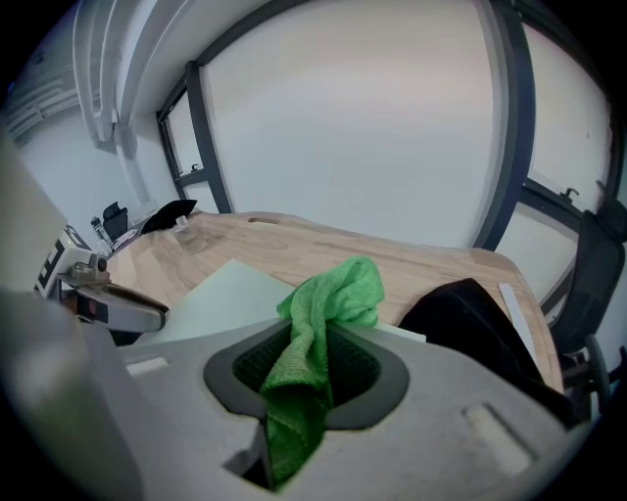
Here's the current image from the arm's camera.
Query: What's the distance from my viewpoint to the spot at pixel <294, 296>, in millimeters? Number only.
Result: 108
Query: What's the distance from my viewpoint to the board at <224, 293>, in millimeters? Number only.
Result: 155
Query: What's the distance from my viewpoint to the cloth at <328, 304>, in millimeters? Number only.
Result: 101
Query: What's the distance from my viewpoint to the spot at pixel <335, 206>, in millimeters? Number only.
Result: 741
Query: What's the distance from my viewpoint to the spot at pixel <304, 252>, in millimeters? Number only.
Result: 291
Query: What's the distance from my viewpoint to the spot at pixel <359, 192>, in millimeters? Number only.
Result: 640
